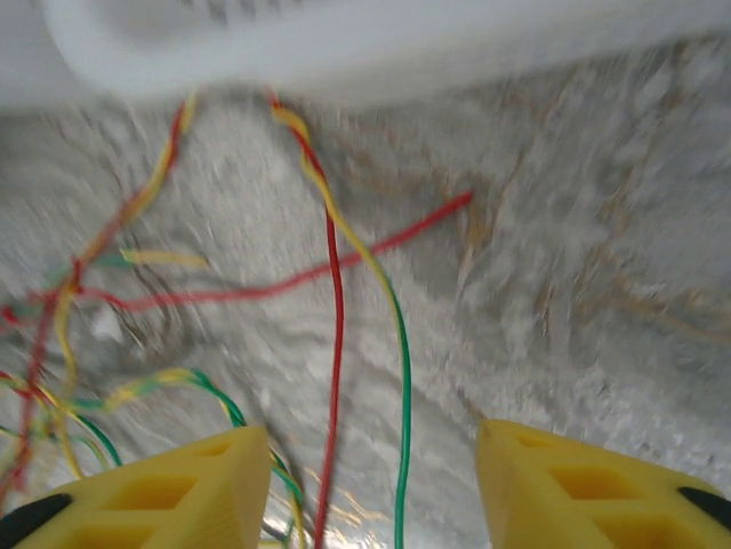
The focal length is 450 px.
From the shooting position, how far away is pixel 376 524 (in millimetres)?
180

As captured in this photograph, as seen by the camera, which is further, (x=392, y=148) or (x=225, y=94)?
(x=225, y=94)

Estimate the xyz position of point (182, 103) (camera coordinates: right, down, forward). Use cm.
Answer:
(-9.7, -9.0, 23.3)

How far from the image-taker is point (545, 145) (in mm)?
170

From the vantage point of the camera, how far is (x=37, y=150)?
0.269 metres

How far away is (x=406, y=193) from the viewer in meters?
0.187

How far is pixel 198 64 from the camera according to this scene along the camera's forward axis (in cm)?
9.7

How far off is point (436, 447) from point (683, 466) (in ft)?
0.270

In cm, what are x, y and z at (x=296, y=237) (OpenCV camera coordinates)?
(-3.2, -1.7, 20.3)

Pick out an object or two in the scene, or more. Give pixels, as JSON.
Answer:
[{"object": "yellow-green strand", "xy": [407, 390]}, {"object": "red strand", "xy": [338, 343]}]

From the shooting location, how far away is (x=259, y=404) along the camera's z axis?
20.3 centimetres

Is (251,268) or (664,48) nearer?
(664,48)

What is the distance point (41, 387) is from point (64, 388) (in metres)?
0.014

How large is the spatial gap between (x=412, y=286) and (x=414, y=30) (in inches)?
4.22

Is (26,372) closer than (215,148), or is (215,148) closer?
(215,148)

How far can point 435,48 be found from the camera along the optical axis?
0.181 metres

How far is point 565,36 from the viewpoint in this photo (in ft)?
0.542

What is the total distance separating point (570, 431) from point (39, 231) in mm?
298
